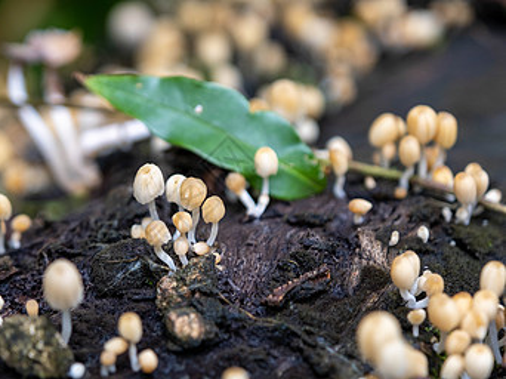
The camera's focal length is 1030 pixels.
Prompt: The green leaf is how far from the camera?
Response: Estimated at 27cm.

Prompt: I'd like the distance from the camera to the mushroom at pixel (62, 292).
Response: 21cm, roughly.

Prompt: In three-dimensional space, how far apart are the green leaf at pixel (213, 128) and the cluster of mushrooms at pixel (181, 219)?
Response: approx 4cm

